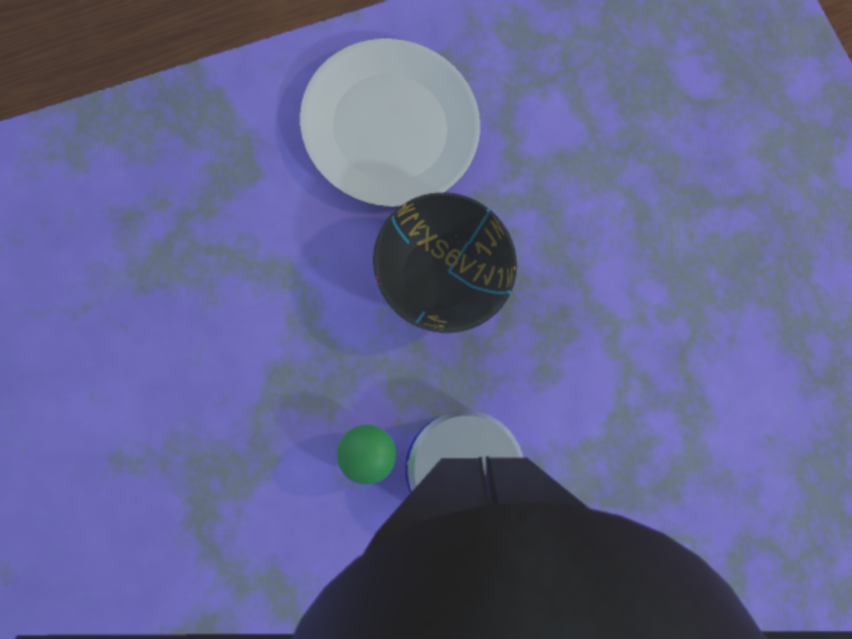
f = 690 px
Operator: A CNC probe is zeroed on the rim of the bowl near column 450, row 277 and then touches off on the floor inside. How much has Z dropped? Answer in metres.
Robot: 0.04 m
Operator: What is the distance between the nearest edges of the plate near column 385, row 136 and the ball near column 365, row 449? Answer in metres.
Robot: 0.17 m
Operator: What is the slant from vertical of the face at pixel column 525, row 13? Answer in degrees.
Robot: 90°
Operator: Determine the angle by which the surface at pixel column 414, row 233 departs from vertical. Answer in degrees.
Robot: 41°
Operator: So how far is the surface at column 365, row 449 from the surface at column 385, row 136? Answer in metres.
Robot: 0.26 m
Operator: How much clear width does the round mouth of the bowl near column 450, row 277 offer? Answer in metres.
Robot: 0.10 m
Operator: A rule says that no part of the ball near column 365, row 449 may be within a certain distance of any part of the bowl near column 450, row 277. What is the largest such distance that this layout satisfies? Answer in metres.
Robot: 0.08 m
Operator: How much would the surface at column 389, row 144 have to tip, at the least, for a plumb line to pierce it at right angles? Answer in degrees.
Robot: 0°
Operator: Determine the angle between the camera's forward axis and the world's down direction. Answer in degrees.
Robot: 13°
